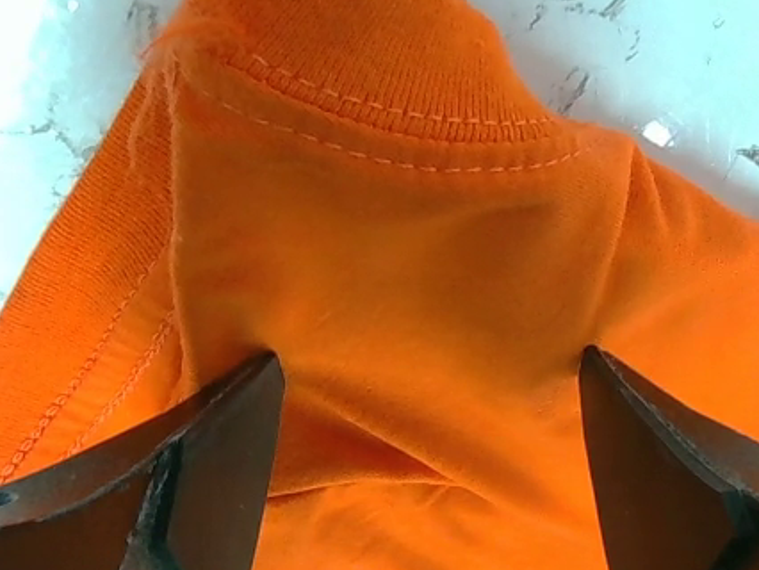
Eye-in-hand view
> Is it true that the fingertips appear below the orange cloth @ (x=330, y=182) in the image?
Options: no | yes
yes
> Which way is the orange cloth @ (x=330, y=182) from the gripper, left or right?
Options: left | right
left
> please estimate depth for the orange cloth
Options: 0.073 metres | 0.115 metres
0.115 metres
